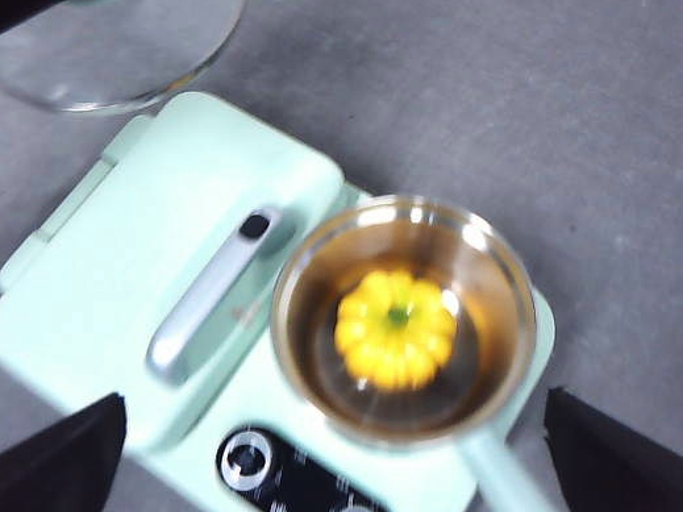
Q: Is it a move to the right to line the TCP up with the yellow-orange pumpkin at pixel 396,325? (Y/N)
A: Y.
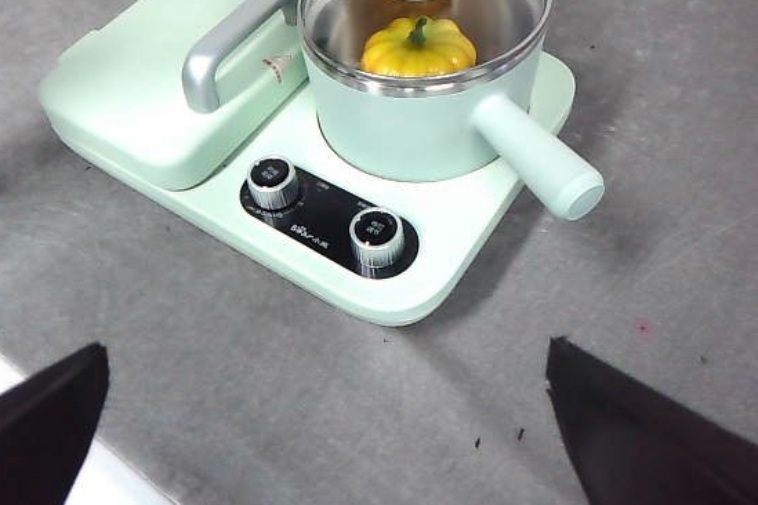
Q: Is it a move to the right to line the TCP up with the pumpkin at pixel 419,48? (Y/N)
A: Y.
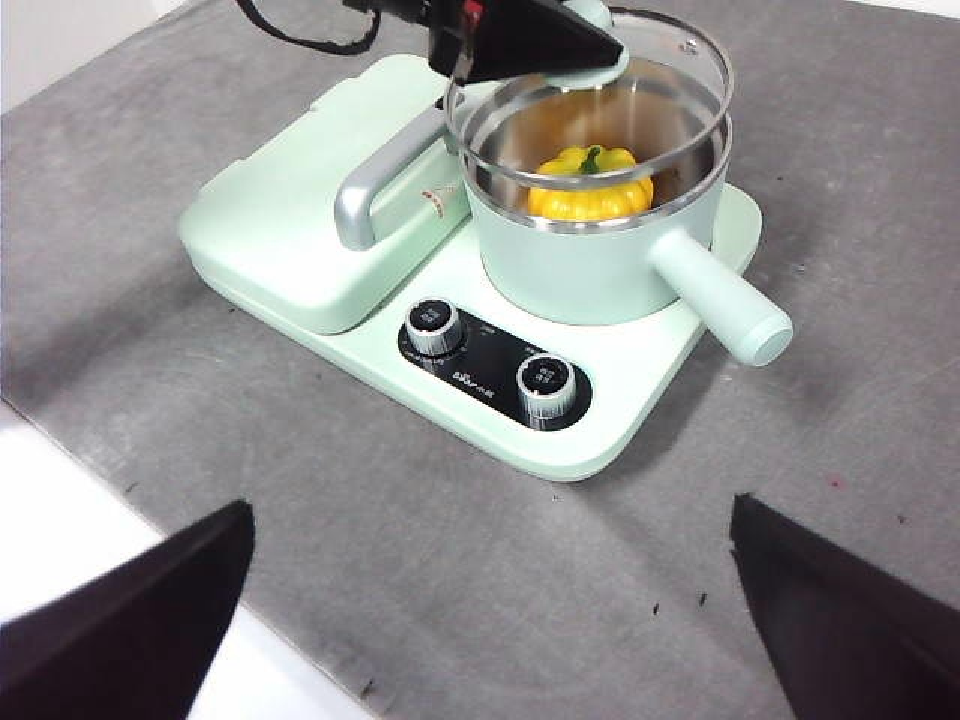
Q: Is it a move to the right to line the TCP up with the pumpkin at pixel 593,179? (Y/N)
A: Y.
